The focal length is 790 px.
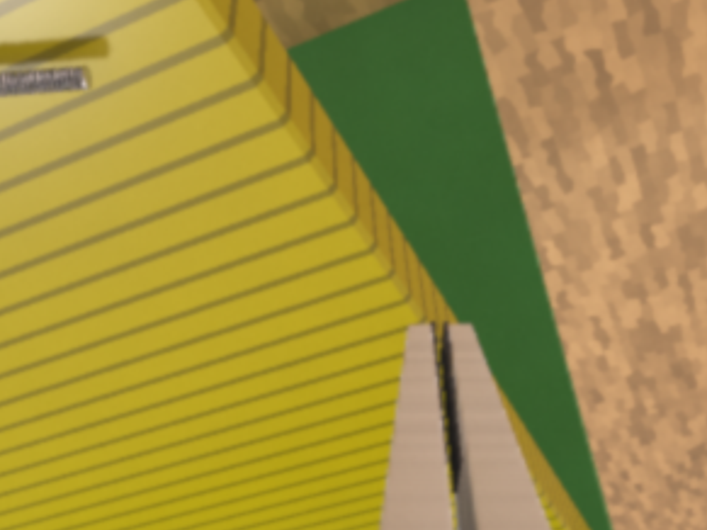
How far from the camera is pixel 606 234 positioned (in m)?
1.306

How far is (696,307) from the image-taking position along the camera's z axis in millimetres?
1475

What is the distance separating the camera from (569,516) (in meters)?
0.433

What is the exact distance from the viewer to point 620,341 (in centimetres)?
154.9

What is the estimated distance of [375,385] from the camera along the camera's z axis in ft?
0.989
